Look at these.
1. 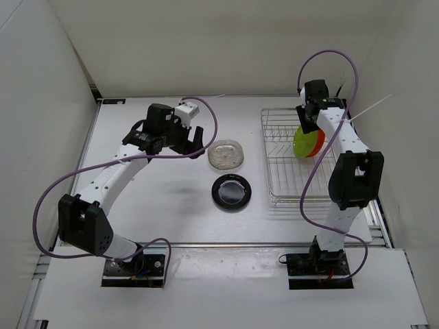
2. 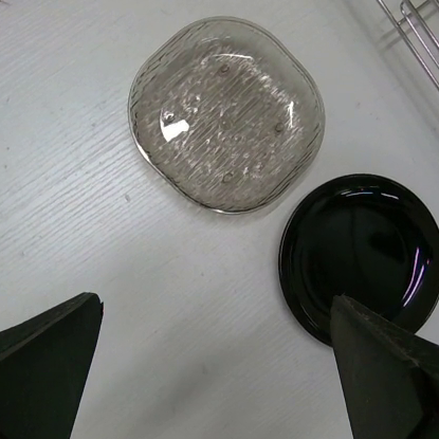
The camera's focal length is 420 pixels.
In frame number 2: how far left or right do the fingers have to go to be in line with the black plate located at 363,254 0.120 metres right.
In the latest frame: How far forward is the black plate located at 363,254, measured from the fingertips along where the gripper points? 0.146 metres.
